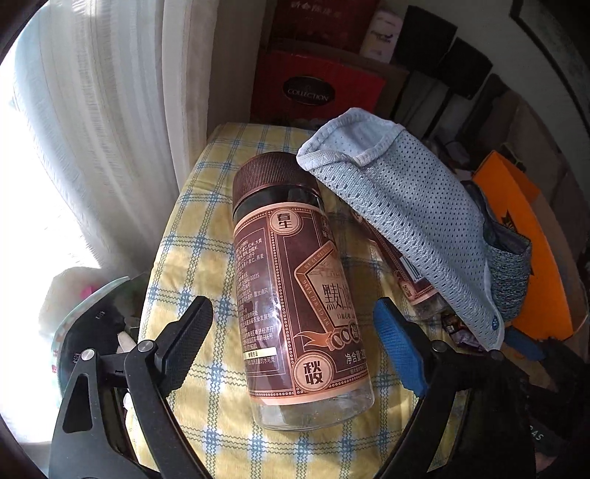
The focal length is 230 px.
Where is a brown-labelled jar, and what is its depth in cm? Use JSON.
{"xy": [295, 295], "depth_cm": 9.7}
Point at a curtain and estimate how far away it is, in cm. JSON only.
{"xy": [122, 111], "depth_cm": 16.2}
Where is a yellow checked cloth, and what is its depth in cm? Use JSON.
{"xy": [192, 251], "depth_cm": 16.3}
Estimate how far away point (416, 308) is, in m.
0.15
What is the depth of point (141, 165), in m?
0.23
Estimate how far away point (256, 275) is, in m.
0.11
